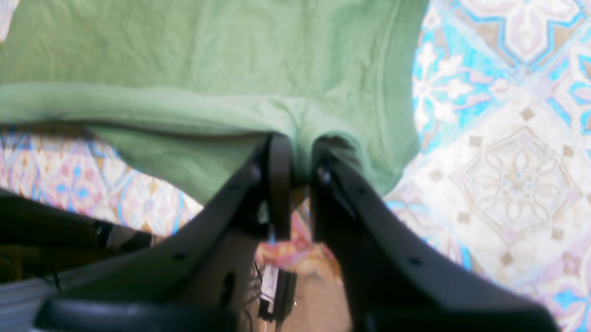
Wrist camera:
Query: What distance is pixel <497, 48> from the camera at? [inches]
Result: 6.7 inches
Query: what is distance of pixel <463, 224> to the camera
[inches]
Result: 6.8 inches
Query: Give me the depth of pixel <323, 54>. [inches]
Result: 7.3 inches
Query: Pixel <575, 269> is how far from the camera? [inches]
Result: 6.0 inches
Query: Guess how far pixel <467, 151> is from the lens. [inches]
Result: 6.9 inches
